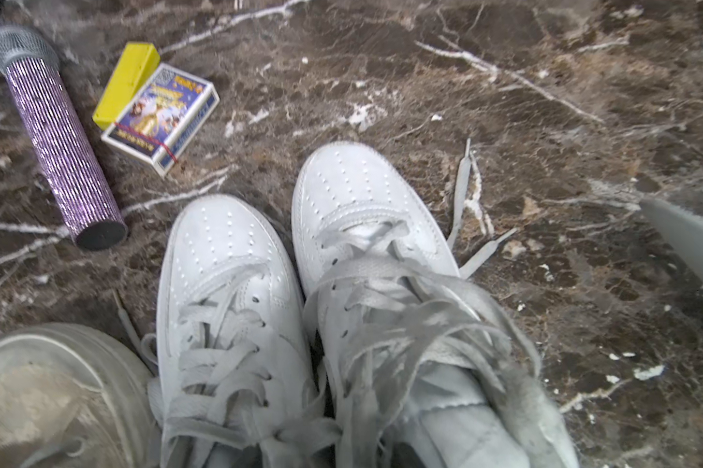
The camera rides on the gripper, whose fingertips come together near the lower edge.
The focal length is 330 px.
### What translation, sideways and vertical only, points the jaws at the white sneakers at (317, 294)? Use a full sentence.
The planar move that aligns the end effector with the white sneakers at (317, 294) is 0.2 cm left and 1.1 cm up.

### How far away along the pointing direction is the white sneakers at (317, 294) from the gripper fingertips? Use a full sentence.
In the gripper's forward direction, the gap from the tips to the white sneakers at (317, 294) measures 7.0 cm.

